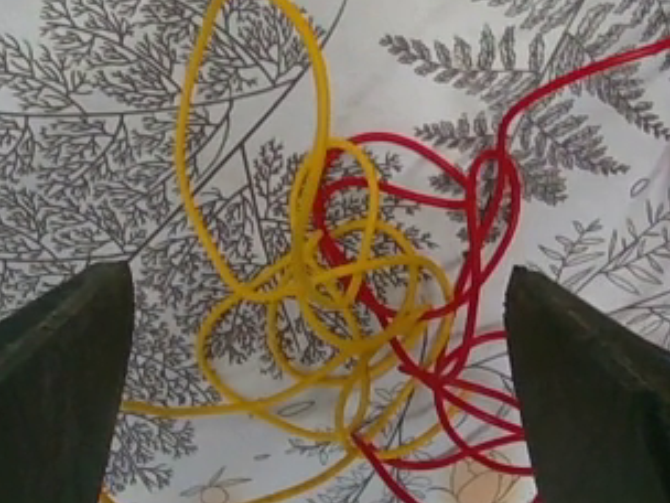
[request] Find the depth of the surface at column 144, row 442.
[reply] Around 21.4 centimeters.
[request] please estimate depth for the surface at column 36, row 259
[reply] Depth: 19.2 centimeters.
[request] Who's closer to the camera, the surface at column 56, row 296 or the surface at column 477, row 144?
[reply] The surface at column 56, row 296, by the look of it.
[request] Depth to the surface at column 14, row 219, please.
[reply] I'd say 18.8 centimeters.
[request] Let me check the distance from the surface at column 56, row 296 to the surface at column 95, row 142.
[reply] They're about 6.6 centimeters apart.
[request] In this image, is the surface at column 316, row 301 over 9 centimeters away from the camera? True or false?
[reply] true
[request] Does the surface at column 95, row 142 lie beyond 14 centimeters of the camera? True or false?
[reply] true
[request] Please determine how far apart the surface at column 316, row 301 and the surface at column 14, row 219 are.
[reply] Just about 6.9 centimeters.
